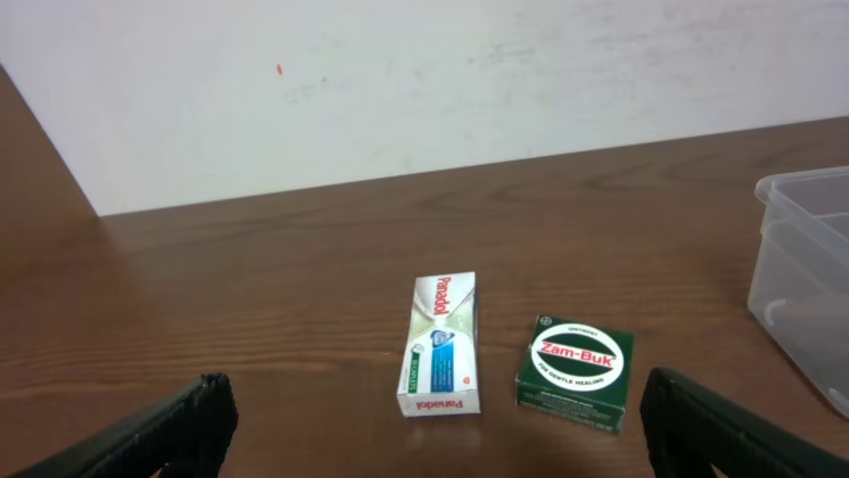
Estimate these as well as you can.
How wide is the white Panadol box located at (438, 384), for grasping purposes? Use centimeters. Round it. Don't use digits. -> Five centimetres
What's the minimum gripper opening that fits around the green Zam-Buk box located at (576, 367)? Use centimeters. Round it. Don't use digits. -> Six centimetres
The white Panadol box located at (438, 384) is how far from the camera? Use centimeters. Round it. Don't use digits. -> Twenty-seven centimetres
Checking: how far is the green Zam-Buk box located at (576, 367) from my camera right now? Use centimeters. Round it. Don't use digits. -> Twenty-six centimetres
